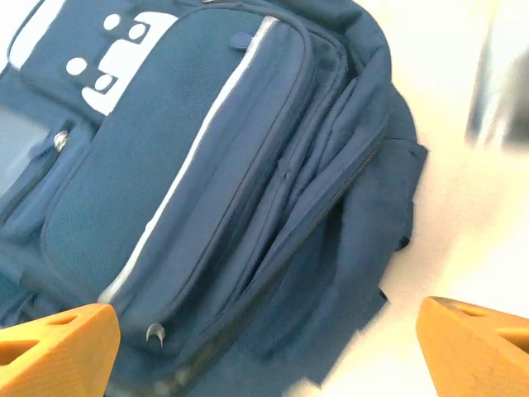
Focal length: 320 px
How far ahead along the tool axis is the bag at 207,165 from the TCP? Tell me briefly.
Approximately 4.8 inches.
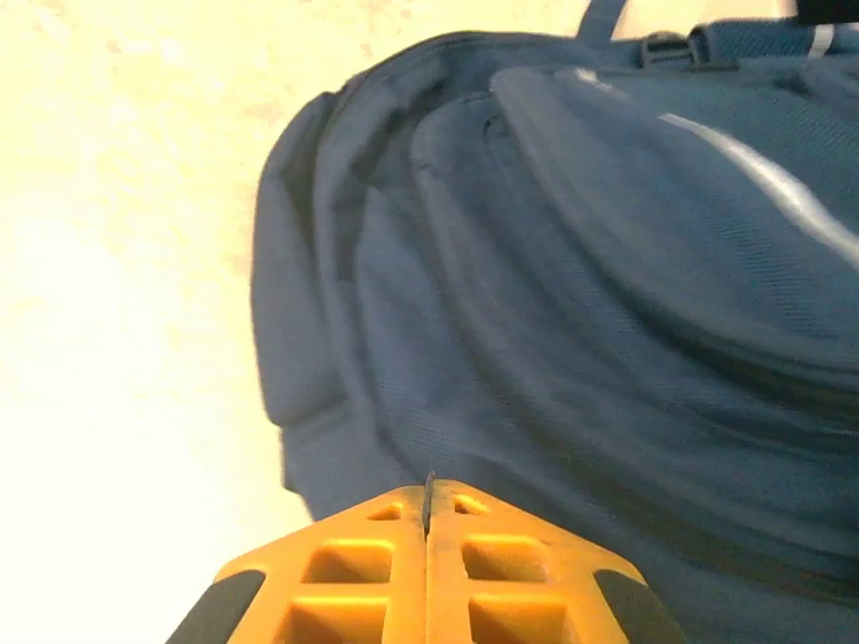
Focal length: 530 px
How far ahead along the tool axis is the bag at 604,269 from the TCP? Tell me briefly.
Approximately 2.8 inches.
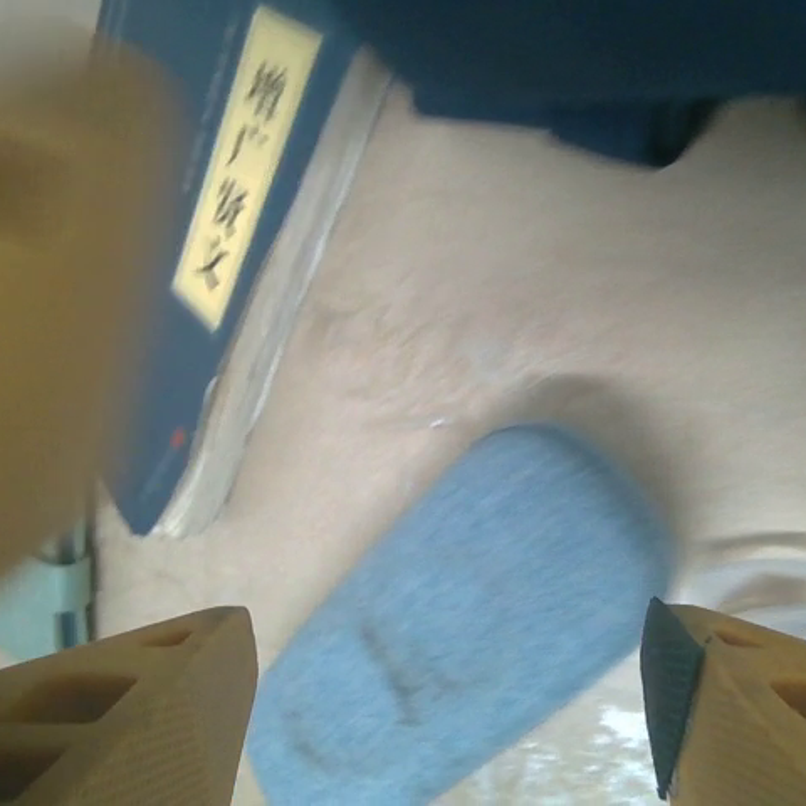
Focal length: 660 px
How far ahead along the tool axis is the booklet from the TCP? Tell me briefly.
Approximately 5.5 inches.
